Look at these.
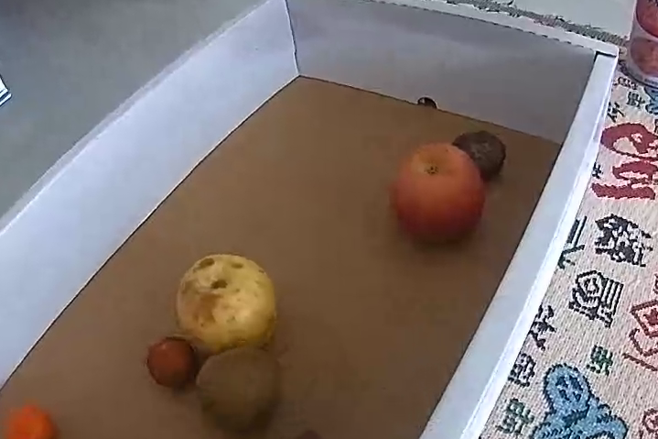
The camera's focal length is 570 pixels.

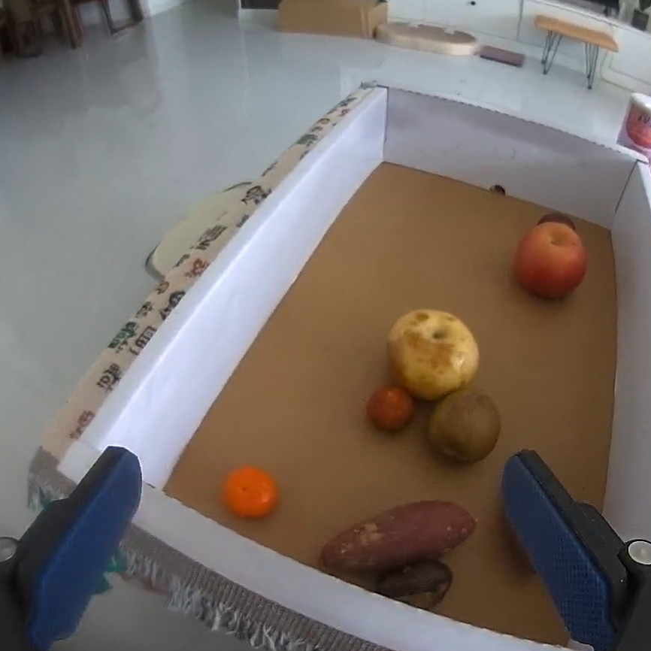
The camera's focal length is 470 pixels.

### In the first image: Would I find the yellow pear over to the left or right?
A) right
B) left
B

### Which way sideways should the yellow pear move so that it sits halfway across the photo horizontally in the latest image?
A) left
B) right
A

